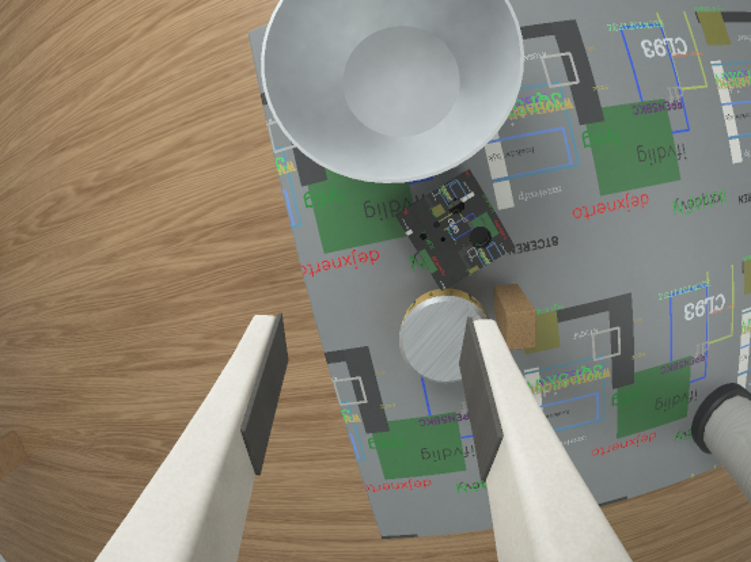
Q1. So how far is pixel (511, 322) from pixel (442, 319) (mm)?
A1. roughly 75 mm

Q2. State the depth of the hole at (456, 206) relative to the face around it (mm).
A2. roughly 15 mm

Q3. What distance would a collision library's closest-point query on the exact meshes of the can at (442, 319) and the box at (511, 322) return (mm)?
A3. roughly 6 mm

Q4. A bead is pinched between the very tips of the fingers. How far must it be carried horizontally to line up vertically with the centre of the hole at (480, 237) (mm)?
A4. roughly 50 mm

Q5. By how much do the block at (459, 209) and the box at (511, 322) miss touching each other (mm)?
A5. roughly 27 mm

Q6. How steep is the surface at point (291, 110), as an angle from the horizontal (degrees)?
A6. roughly 77°

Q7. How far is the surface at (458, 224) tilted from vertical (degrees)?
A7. roughly 90°

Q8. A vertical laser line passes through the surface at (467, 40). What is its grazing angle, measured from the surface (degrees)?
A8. roughly 37°

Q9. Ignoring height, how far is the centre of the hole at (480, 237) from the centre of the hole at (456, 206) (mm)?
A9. roughly 34 mm

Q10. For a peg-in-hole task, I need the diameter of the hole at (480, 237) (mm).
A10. roughly 19 mm

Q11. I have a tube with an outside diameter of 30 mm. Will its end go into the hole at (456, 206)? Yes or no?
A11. no

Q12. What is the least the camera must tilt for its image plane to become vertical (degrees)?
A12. roughly 74°

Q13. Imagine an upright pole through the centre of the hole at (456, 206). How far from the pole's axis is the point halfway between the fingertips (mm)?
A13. roughly 36 mm

